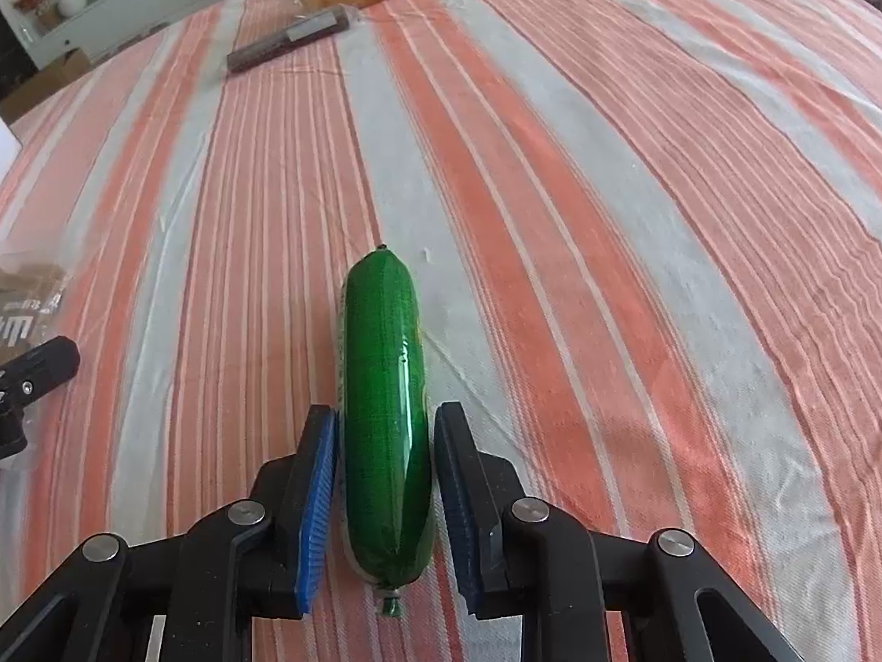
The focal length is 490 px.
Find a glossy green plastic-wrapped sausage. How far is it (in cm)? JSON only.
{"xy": [387, 471], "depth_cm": 10.4}
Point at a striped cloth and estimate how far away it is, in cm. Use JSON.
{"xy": [701, 227], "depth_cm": 14.1}
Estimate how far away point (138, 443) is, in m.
0.15
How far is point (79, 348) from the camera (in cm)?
18.8
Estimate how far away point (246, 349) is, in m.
0.16
